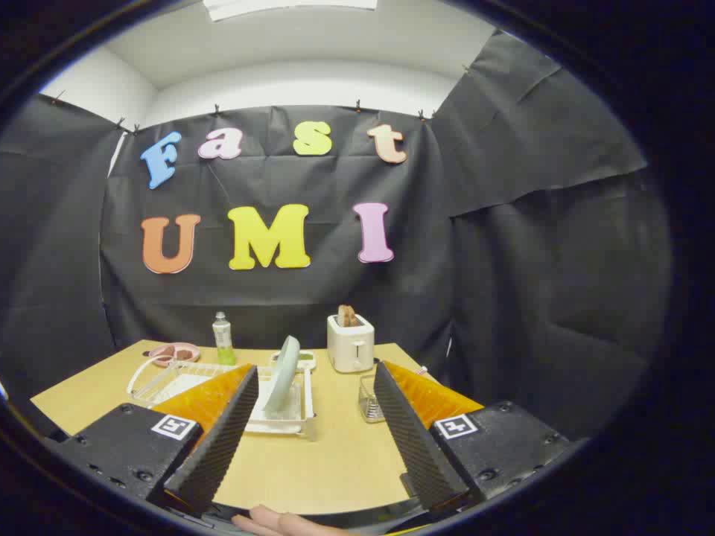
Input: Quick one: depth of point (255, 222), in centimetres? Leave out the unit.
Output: 95.0
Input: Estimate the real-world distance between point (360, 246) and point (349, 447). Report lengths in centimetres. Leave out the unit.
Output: 89.0
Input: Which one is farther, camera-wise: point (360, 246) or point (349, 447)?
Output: point (360, 246)
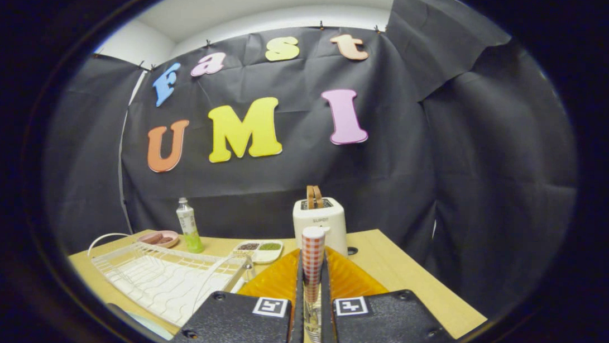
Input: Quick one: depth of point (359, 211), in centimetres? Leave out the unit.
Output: 71.7
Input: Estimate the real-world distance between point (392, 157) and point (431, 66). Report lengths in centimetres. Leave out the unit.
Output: 56.4
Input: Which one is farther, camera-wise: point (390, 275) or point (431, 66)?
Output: point (431, 66)
